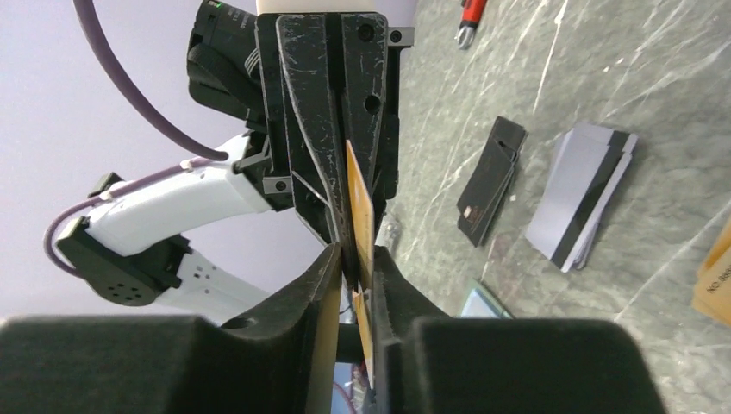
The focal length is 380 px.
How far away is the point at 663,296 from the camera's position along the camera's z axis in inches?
7.65

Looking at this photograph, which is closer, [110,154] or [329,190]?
[329,190]

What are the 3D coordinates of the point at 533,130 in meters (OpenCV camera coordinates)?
(0.141, -0.065, 0.327)

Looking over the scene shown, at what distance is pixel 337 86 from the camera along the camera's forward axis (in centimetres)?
17.2

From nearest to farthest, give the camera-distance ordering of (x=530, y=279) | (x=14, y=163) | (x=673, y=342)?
(x=673, y=342) < (x=530, y=279) < (x=14, y=163)

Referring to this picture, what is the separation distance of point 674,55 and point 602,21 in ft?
0.248

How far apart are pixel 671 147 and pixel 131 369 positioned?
0.854ft

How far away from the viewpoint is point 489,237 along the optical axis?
35.8 cm

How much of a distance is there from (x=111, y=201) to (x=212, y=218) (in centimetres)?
10.5

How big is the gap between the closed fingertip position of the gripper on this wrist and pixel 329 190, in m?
0.030

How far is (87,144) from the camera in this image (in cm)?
71.1

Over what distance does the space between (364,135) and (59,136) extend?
0.795m

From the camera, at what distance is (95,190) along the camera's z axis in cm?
38.2

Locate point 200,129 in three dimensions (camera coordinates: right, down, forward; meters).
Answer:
(-0.350, -0.153, 0.758)

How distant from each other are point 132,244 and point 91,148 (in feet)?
1.579

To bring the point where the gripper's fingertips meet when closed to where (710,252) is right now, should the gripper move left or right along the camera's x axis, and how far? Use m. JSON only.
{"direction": "right", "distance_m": 0.165}

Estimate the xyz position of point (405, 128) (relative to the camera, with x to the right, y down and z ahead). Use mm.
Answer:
(61, -141, 687)

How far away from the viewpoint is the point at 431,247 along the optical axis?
47.6 cm

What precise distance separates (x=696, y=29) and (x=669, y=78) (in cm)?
2.7

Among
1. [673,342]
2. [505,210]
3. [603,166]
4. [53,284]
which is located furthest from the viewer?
[53,284]

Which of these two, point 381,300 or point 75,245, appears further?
point 75,245

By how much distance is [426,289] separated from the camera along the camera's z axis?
467mm

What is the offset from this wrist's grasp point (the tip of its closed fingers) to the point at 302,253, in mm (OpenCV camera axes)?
(-158, 93, 724)

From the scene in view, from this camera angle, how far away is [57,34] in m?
0.665

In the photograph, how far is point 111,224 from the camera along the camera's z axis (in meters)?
0.351

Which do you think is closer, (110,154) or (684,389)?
(684,389)

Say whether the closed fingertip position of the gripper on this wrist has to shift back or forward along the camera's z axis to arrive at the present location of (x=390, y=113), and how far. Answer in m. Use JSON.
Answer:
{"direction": "forward", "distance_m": 0.064}
